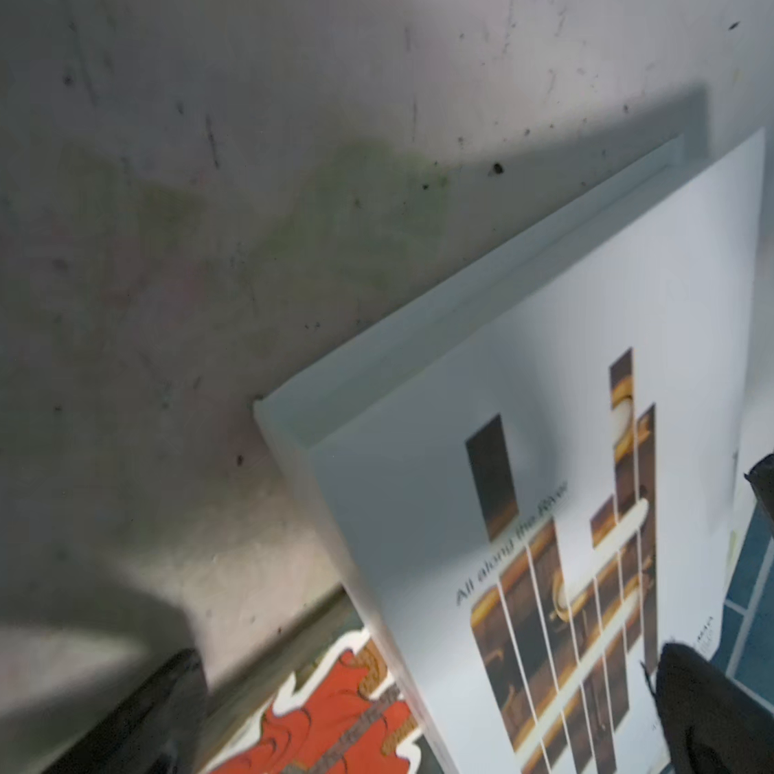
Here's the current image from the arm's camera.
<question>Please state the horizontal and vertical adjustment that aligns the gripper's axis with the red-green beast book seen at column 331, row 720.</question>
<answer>Left by 1.0 in; down by 1.4 in.</answer>
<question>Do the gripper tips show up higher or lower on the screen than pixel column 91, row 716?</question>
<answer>Higher.</answer>
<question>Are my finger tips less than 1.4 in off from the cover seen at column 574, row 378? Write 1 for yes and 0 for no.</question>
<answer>0</answer>
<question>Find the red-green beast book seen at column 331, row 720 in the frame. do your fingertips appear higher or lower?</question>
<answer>Higher.</answer>
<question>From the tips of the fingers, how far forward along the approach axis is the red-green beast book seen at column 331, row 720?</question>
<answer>0.3 in.</answer>
